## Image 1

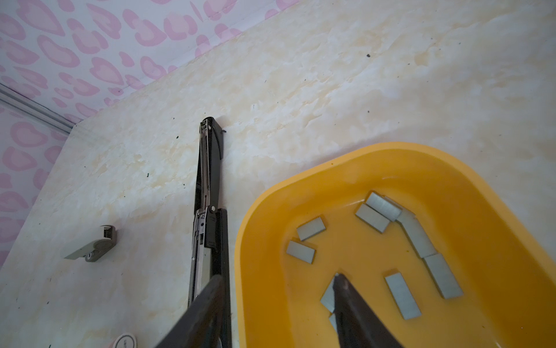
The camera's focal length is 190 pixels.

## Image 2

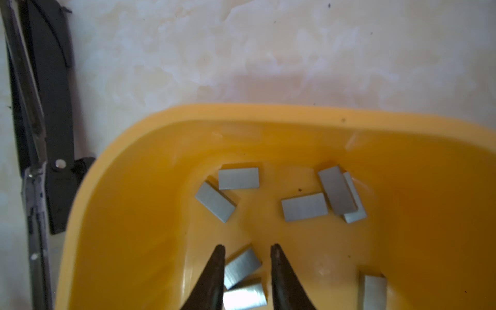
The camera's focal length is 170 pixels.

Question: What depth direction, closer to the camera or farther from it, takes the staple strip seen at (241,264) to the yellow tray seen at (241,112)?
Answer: closer

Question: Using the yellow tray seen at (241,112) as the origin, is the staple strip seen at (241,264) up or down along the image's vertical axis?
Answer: down

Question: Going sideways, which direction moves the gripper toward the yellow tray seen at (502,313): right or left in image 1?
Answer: right

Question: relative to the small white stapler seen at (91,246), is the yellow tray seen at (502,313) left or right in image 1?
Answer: right

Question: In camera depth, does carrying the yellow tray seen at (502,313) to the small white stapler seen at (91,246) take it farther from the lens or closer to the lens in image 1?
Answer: farther

